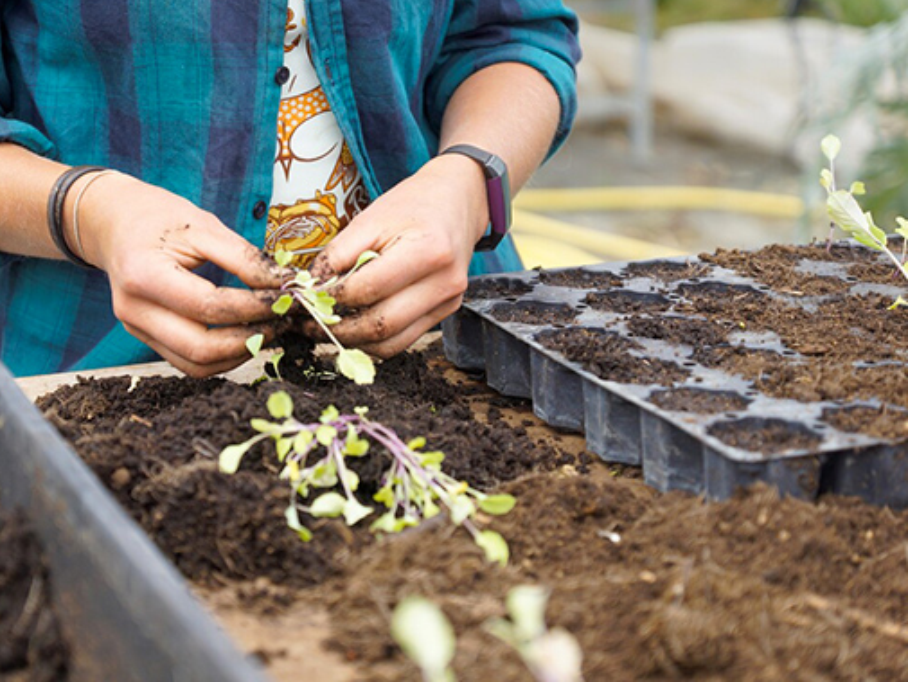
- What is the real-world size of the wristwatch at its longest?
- About 0.064 m.
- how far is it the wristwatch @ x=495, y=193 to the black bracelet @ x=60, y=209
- About 0.288 m.
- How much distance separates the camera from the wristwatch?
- About 1.105 m.
